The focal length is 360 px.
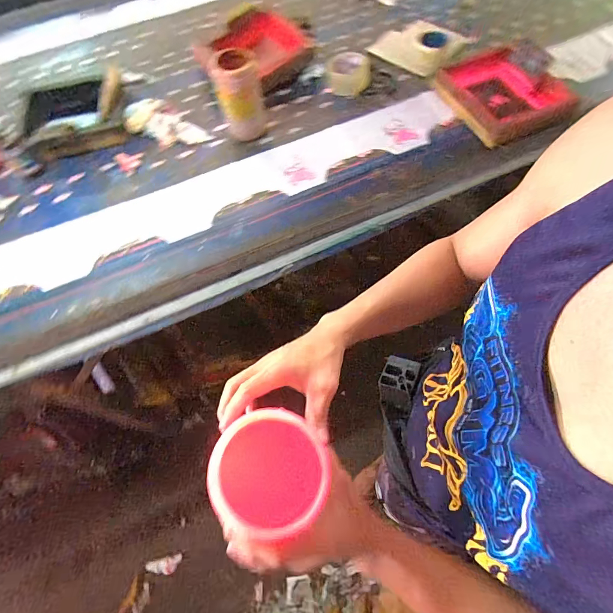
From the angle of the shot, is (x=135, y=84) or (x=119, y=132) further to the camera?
(x=135, y=84)

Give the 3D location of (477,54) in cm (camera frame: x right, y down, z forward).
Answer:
(45.2, -66.9, 94.4)

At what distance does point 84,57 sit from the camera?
107.5cm

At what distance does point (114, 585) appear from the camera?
123.7 cm

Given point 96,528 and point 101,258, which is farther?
point 96,528

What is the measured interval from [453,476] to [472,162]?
27.21 inches

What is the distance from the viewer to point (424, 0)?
3.528 ft

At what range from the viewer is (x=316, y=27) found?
106.3 centimetres

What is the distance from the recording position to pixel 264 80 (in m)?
0.914

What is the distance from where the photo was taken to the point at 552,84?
864 mm

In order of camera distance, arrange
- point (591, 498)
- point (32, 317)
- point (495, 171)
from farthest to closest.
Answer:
point (495, 171)
point (32, 317)
point (591, 498)

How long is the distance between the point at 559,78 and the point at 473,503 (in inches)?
40.14

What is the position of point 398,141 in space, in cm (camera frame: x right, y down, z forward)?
(21.7, -38.8, 83.9)

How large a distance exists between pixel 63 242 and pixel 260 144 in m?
0.492

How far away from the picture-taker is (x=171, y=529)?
1263mm

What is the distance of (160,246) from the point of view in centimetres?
74.5

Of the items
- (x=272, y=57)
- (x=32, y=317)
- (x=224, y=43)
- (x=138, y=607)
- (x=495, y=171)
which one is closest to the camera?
(x=32, y=317)

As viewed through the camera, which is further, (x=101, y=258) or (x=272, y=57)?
(x=272, y=57)

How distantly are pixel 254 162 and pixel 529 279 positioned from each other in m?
0.689

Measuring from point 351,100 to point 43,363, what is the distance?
0.911 m

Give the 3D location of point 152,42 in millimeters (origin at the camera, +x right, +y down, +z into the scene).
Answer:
(-466, -797, 1075)

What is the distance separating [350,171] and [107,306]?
1.933 ft

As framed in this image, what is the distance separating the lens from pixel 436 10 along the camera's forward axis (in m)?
1.044
